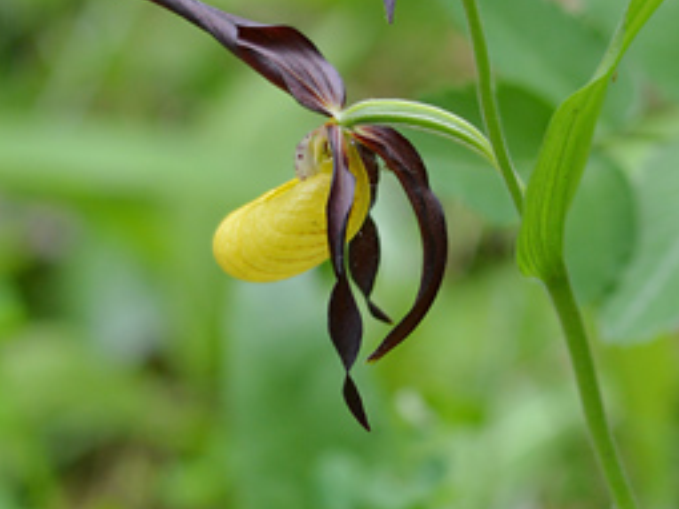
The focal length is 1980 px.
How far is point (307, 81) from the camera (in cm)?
31.0
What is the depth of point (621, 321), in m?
0.34
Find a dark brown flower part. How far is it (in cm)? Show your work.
Position in the image: (342, 289)
Edge pixels: (334, 126), (366, 427)
Size in the image = √((366 − 334)² + (427 − 126)²) = 303 px
Physical size ≈ 4.8 cm
Depth = focal length × physical size / size in the image = 1980 × 4.8 / 303 = 31.4 cm
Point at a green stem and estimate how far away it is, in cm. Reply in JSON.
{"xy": [475, 41], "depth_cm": 29.5}
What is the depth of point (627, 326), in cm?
34.3
